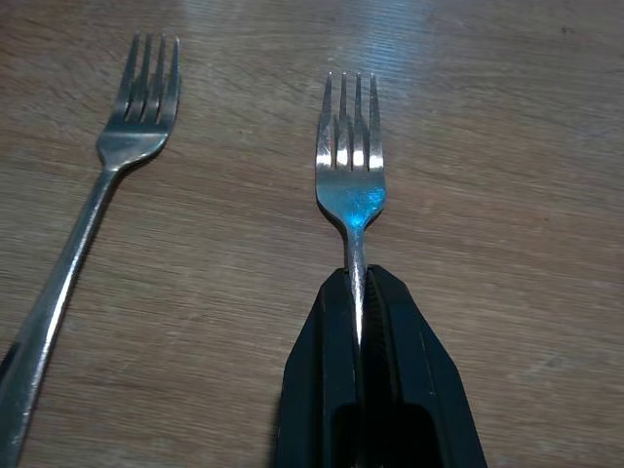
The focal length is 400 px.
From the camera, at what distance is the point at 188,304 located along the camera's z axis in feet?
0.369

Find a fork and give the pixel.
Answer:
(350, 161)
